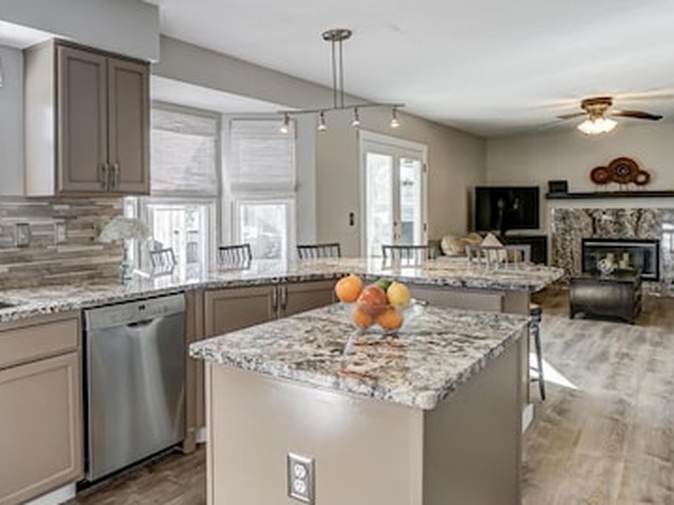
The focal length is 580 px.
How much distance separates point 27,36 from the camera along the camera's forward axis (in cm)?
263

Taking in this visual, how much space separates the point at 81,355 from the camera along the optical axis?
254 centimetres

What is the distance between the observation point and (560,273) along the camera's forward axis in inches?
149

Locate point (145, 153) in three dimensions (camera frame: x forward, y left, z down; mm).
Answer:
(3248, 1120, -580)

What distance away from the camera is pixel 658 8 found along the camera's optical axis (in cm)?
379

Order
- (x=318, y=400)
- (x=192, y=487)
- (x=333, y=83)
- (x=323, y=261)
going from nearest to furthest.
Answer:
(x=318, y=400), (x=192, y=487), (x=323, y=261), (x=333, y=83)

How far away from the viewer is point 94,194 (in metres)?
2.98

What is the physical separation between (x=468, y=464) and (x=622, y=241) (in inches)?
342

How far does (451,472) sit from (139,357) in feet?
5.70

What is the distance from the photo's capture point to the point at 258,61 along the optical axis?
4483 millimetres

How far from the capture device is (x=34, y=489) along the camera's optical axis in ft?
7.76

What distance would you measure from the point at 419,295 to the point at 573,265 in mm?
7120

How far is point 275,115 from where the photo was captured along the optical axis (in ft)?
16.4

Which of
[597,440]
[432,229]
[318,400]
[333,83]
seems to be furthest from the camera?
[432,229]

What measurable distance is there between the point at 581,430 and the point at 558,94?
3860mm

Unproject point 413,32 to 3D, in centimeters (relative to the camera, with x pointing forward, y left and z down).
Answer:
(400, -50, -149)

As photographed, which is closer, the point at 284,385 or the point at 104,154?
the point at 284,385

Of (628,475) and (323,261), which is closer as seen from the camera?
(628,475)

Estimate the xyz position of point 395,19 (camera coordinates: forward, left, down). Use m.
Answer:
(3.70, -0.35, -1.47)

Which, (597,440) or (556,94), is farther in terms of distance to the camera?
(556,94)

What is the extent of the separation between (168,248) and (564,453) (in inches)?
108

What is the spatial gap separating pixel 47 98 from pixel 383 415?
233 centimetres

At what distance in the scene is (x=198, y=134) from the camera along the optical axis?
4575 mm
